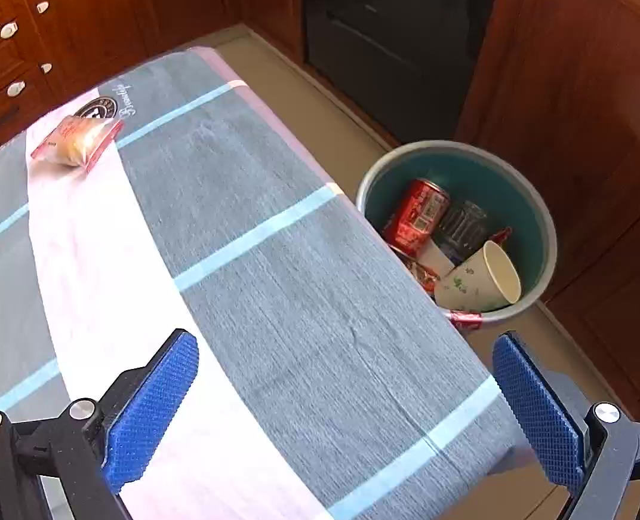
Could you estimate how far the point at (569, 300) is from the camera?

roughly 60.1 cm

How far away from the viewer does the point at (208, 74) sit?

roughly 41.7 cm

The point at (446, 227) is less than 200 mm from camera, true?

nope

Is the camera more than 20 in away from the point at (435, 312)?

nope

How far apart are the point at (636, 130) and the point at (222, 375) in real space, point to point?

roughly 54.9 cm

